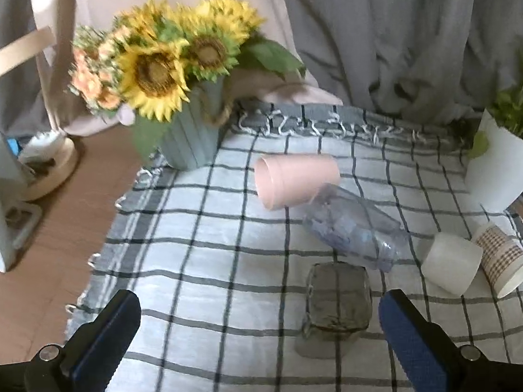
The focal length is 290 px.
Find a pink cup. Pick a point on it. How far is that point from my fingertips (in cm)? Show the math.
Where the fingertips would meet: at (259, 284), depth ≈ 13.1 cm
Pink cup: at (290, 179), depth ≈ 36.7 cm
Ahead = object depth - fingertip depth = 36.7 - 13.1 = 23.6 cm
Right of the fingertips ≈ 3.8 cm
Down from the fingertips ≈ -7.2 cm
Total distance = √(ahead² + right² + down²) = √(23.6² + 3.8² + (-7.2)²) = 25.0 cm
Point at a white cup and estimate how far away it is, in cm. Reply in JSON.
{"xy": [453, 260], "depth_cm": 27.8}
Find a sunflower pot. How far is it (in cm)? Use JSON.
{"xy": [190, 141], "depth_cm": 42.8}
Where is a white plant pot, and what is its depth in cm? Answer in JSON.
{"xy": [498, 175], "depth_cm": 35.6}
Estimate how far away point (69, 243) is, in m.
0.370
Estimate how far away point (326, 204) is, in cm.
32.7
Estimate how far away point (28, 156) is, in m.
0.443
